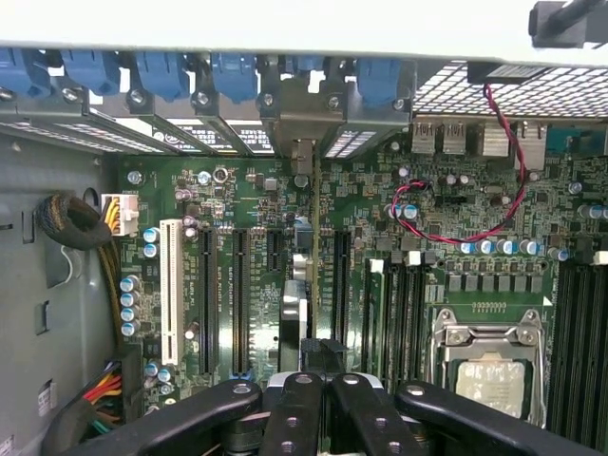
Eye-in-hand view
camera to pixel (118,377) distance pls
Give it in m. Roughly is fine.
0.21 m
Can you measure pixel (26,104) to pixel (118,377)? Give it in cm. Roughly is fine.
16 cm
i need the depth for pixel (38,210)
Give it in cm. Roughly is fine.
16 cm
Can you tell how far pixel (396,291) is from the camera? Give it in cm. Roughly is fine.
23 cm
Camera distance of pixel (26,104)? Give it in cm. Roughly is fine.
11 cm
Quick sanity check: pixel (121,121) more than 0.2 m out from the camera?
no
